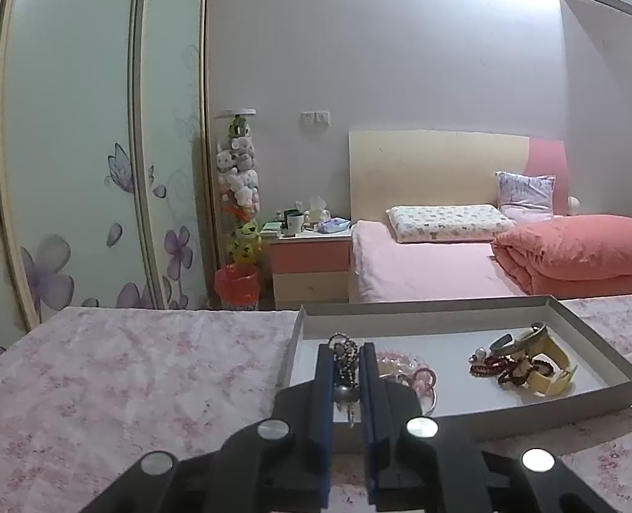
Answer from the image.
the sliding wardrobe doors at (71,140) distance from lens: 3.3 feet.
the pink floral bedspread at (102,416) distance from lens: 1.0 feet.
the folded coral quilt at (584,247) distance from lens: 3.6 feet.
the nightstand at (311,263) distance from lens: 6.8 feet.
